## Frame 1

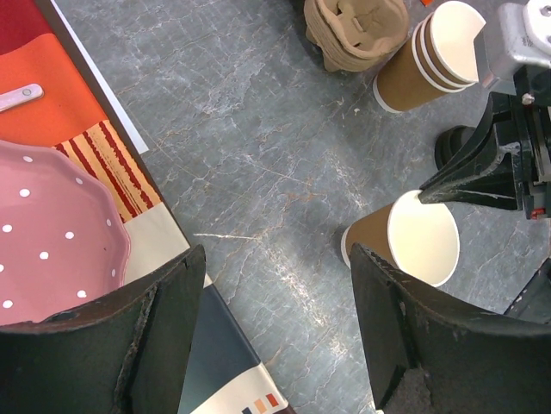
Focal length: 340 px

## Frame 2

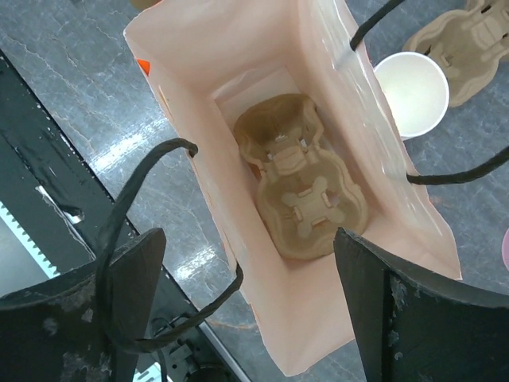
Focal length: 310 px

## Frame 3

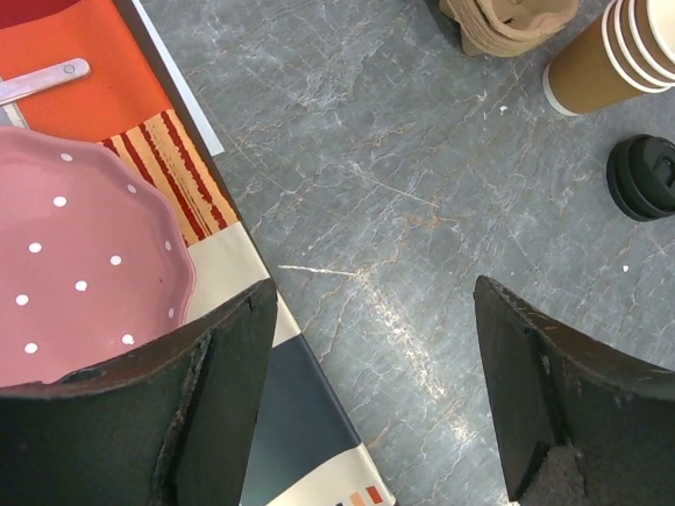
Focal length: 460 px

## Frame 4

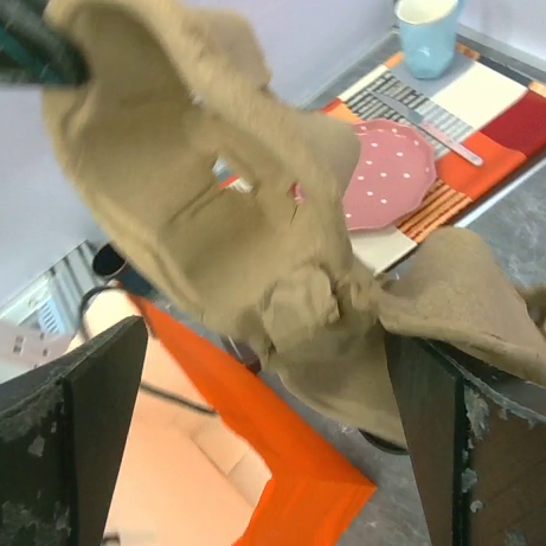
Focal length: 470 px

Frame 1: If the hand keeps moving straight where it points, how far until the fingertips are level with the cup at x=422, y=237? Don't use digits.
four inches
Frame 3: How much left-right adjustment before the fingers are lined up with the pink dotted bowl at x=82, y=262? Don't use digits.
left: seven inches
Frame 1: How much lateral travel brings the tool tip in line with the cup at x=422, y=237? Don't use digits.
right: five inches
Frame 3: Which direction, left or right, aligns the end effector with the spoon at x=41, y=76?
left
